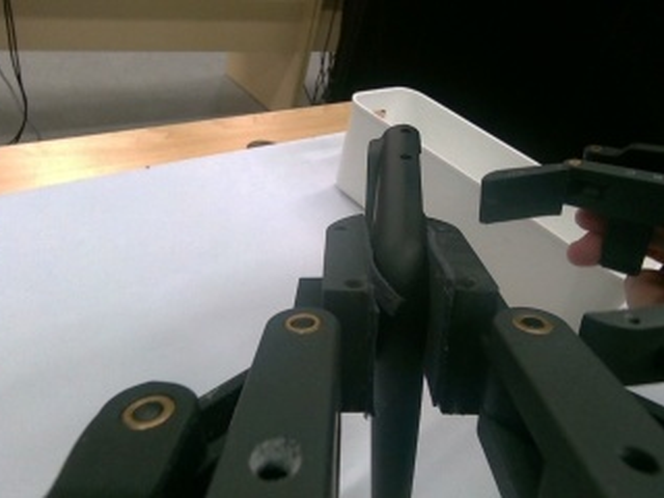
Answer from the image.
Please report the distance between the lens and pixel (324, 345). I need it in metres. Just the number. 0.067
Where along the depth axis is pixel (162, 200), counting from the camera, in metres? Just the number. 0.383
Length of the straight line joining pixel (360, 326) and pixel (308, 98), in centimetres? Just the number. 199.1
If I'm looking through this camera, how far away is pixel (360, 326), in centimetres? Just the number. 7.9
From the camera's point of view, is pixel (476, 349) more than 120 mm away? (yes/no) no
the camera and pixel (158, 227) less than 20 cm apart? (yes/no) no
